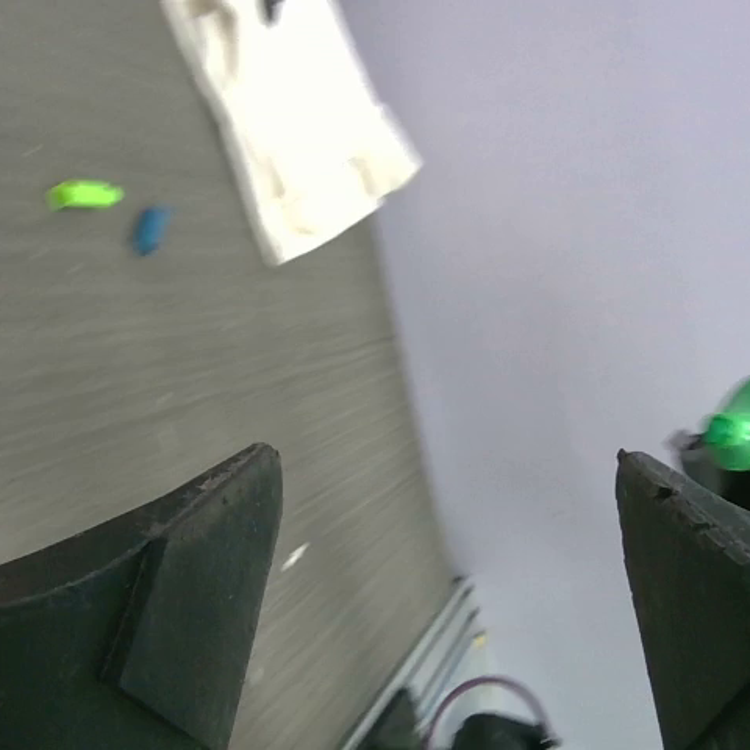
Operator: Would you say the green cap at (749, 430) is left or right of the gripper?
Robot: right
